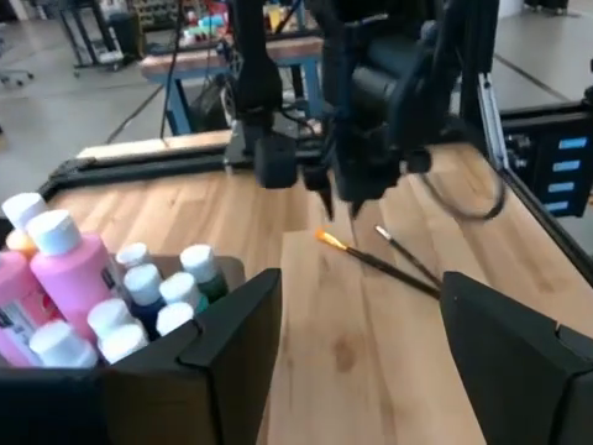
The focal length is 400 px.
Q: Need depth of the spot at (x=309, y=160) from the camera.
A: I'd say 415 mm.
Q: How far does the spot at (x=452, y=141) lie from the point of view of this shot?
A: About 670 mm.
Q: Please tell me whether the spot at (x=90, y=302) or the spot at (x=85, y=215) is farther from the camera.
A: The spot at (x=85, y=215), it's more distant.
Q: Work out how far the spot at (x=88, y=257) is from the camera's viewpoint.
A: It's roughly 305 mm from the lens.
